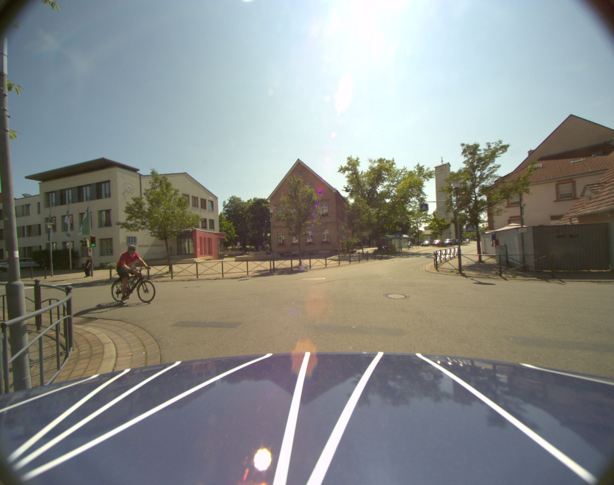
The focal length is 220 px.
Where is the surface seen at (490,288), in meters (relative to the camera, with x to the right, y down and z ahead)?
(6.39, 1.51, 7.56)

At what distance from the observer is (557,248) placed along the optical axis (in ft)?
30.3

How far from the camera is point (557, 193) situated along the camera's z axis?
21.4m

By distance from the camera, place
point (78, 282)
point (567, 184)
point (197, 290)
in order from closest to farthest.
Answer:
point (197, 290), point (78, 282), point (567, 184)

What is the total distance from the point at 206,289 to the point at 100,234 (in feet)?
79.6

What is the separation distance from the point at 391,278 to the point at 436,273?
2993 millimetres

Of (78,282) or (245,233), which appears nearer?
(78,282)

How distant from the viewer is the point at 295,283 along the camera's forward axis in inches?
400

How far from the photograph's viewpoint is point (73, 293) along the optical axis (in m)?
10.1

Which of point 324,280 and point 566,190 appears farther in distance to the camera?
point 566,190

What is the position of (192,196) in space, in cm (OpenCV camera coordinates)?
(-1804, -750, 3359)

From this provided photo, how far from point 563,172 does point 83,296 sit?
126 ft

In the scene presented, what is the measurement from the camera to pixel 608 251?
8.73 m

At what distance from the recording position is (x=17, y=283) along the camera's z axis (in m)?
16.1

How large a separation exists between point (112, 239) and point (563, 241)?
118ft

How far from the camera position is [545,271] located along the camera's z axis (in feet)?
30.8

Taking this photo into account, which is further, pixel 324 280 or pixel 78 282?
pixel 78 282

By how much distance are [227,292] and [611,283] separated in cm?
1423

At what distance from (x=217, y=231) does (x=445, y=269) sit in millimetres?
35633

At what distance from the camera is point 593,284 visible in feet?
25.2

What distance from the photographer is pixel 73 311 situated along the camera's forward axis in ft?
21.8

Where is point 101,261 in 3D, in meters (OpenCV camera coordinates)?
(-23.74, 1.93, 24.71)

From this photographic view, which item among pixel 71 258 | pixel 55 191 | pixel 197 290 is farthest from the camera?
pixel 55 191
